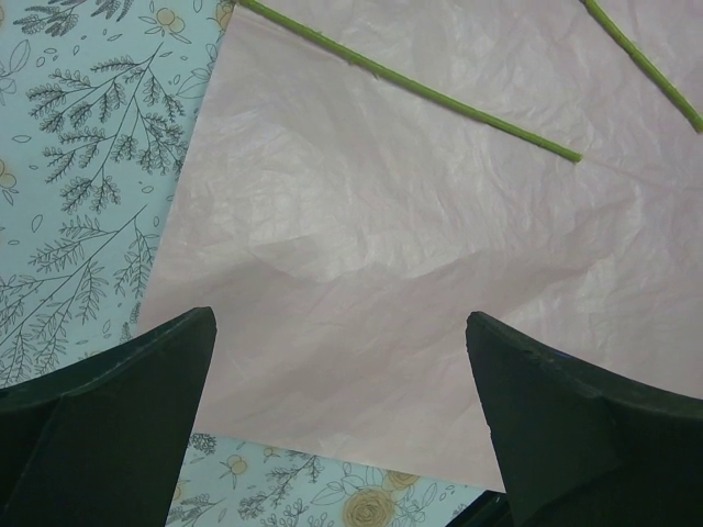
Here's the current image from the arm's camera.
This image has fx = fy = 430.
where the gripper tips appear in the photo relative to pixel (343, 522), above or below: above
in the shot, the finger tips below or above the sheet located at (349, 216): below
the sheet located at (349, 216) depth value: 29.5 centimeters
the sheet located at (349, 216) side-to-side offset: right by 0.5 centimeters
